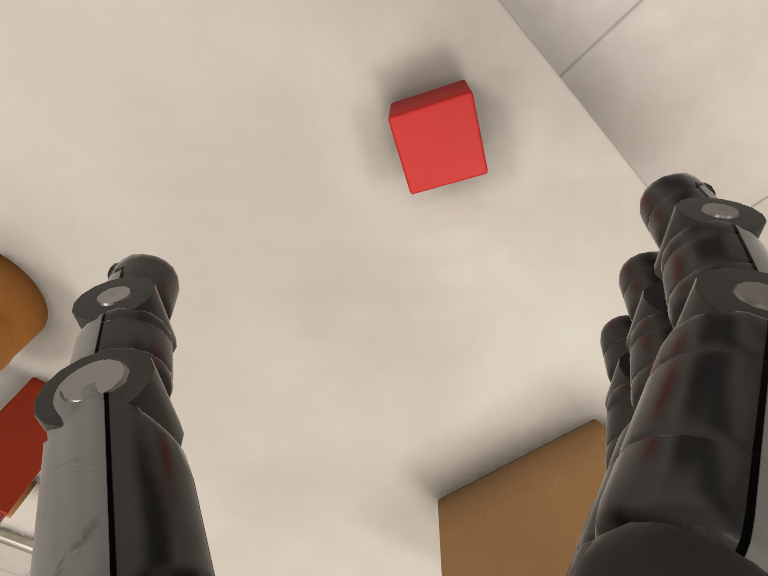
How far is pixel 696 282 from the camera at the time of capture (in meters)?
0.07

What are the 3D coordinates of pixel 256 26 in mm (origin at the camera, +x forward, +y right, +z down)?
(272, -77, -159)

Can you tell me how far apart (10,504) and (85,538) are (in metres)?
0.45

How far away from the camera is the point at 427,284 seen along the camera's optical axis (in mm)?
372

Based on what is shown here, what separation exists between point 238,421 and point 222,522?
22.0cm

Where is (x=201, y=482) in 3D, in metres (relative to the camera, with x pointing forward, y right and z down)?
(0.553, -0.226, 0.241)

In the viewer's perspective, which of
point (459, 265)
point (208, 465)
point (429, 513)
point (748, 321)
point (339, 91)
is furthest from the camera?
point (429, 513)

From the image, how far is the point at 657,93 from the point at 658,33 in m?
0.12

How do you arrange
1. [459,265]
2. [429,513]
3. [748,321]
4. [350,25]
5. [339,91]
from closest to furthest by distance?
[748,321] → [350,25] → [339,91] → [459,265] → [429,513]

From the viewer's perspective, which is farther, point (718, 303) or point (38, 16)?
point (38, 16)

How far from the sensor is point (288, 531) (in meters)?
0.61

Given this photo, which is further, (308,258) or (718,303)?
(308,258)

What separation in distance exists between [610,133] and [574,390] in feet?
2.75

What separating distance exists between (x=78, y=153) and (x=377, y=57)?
0.23 metres

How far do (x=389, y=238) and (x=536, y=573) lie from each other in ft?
1.08

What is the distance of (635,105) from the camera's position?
3.306 ft

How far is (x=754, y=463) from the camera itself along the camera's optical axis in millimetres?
44

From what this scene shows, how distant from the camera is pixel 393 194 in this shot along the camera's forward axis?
328 mm

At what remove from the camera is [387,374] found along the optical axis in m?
0.43

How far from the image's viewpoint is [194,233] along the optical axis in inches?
13.96

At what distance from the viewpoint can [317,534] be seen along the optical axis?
611mm

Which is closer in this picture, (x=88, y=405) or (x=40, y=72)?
(x=88, y=405)

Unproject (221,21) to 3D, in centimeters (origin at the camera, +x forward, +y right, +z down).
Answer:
(27.1, -9.8, -16.2)
